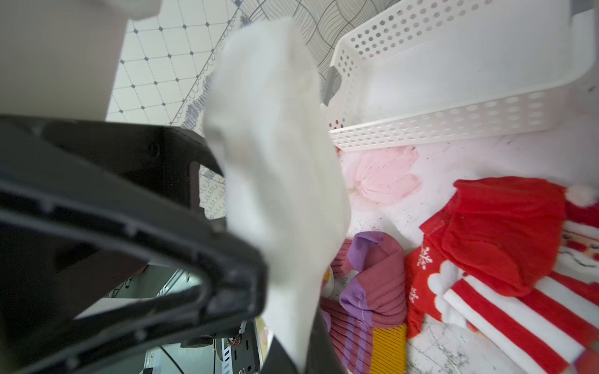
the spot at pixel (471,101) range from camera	21 centimetres.
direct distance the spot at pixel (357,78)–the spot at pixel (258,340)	53 centimetres.
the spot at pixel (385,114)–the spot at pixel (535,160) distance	20 centimetres.
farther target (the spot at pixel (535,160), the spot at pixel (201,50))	The spot at pixel (201,50).
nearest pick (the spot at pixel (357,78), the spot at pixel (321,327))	The spot at pixel (321,327).
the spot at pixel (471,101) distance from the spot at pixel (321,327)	25 centimetres.
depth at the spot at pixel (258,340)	40 centimetres.
